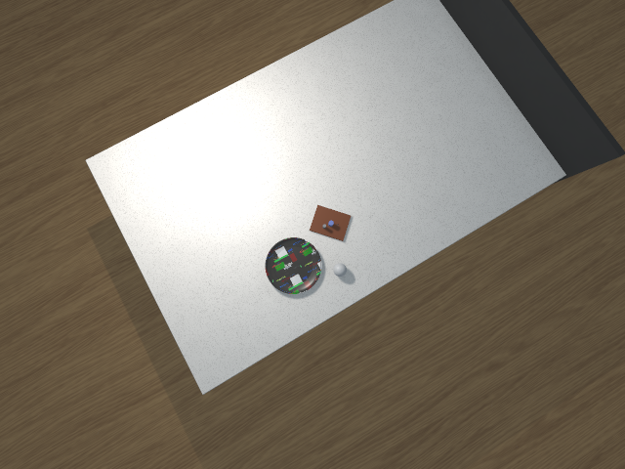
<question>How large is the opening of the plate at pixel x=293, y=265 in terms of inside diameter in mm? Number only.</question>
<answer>175</answer>
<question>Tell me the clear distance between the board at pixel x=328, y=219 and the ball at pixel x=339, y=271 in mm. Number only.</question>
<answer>74</answer>
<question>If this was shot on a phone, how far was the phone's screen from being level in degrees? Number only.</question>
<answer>9</answer>
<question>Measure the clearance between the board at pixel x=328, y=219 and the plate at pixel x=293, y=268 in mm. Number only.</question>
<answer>37</answer>
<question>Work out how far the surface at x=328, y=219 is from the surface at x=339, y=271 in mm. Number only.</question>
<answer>176</answer>
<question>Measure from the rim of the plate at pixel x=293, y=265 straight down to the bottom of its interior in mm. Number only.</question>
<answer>14</answer>
